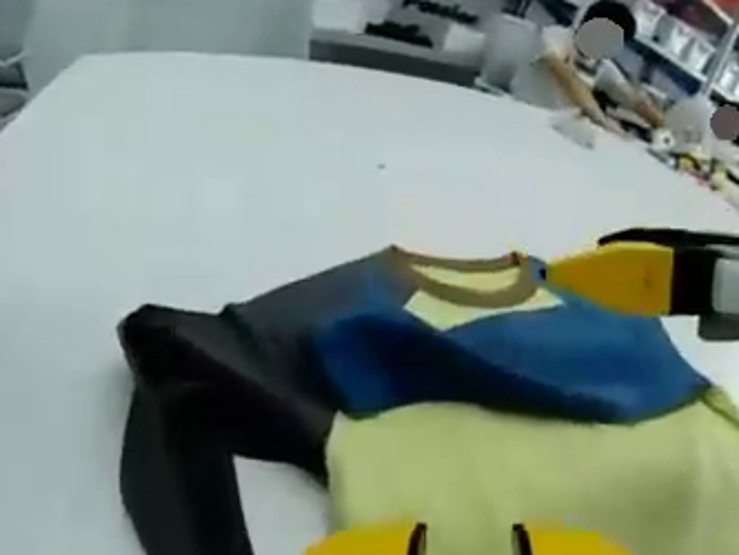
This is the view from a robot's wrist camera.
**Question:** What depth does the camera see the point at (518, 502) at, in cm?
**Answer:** About 20.4 centimeters.

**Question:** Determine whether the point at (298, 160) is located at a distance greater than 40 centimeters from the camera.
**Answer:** Yep.

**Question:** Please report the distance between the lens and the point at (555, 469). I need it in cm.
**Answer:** About 22.5 centimeters.

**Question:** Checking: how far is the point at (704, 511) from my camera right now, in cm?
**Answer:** About 20.7 centimeters.

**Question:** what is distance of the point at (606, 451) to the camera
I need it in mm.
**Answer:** About 241 millimeters.

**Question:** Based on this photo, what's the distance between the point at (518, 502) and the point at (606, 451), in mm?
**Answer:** About 78 millimeters.

